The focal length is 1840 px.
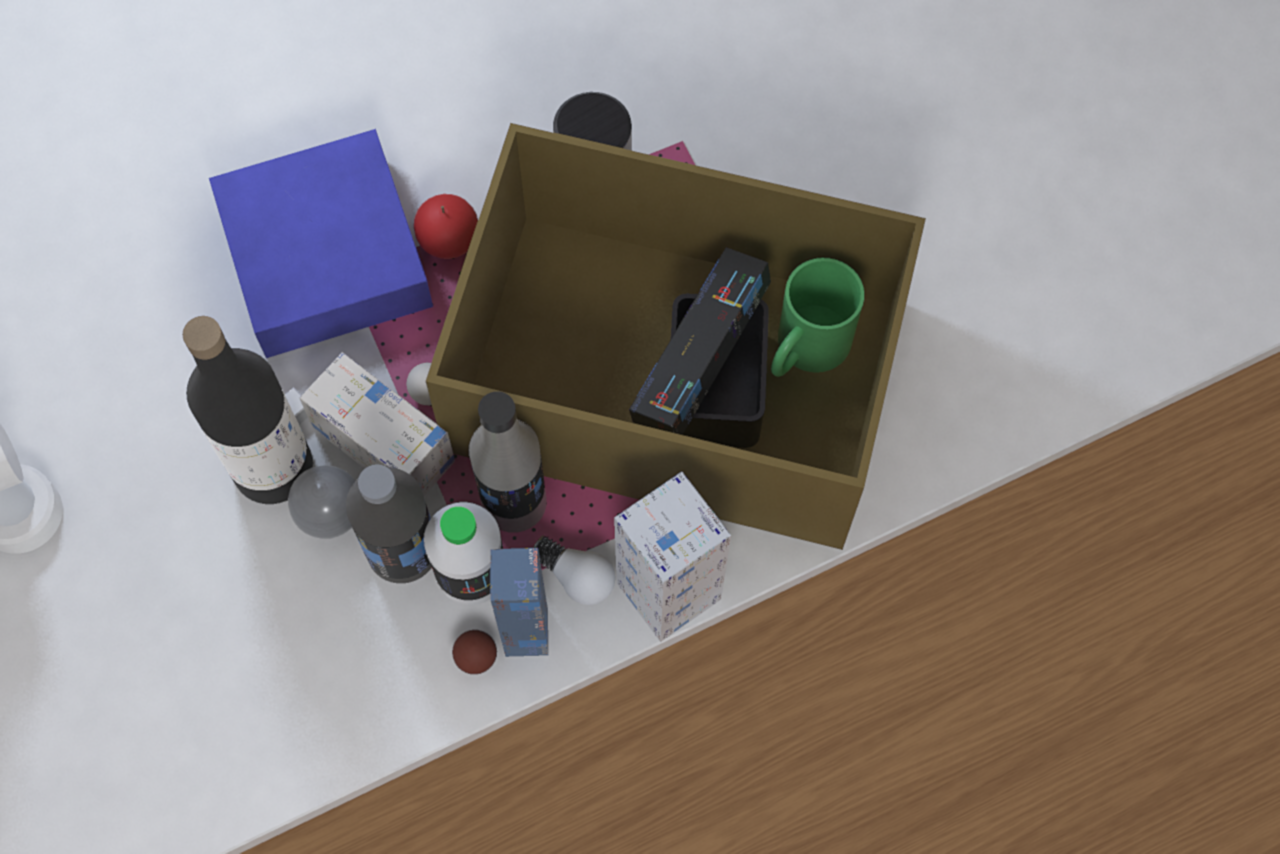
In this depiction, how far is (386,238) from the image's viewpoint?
1734 millimetres

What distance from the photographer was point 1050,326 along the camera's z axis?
5.805 ft

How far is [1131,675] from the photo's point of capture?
242.6cm

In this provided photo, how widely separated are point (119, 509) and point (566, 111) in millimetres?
555

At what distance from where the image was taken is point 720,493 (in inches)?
64.13

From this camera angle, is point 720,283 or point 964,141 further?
point 964,141

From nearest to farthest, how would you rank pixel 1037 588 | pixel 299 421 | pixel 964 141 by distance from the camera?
1. pixel 299 421
2. pixel 964 141
3. pixel 1037 588

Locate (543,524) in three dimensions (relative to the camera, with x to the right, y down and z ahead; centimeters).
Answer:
(-8.9, 9.0, 169.3)

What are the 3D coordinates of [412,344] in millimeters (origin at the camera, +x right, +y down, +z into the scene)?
(-217, -79, 1758)

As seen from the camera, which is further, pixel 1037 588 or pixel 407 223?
pixel 1037 588

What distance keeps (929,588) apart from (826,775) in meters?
0.291

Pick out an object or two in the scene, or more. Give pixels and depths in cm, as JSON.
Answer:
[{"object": "bottle", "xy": [462, 551], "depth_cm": 156.4}, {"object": "ball", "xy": [474, 652], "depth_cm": 161.1}]

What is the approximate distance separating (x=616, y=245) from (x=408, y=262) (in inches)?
8.15

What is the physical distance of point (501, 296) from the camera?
1773mm

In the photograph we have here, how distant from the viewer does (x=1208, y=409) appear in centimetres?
256.3

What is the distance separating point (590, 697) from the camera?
241.3 cm

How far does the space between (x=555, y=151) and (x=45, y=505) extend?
1.841ft

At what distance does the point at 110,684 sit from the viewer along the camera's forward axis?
164.0 centimetres
